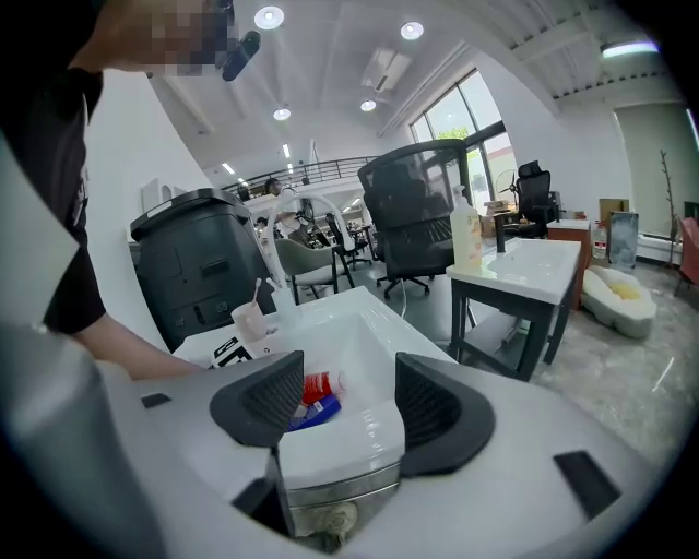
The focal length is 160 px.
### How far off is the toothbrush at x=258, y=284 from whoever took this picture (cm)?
44.8 cm.

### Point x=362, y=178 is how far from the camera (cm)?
Roughly 70.7 cm from the viewpoint.

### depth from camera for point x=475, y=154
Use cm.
Around 308.5 cm.

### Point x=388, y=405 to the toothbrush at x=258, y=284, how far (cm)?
~44.0 cm

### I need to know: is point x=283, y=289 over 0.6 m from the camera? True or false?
false

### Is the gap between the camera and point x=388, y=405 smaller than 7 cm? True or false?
false

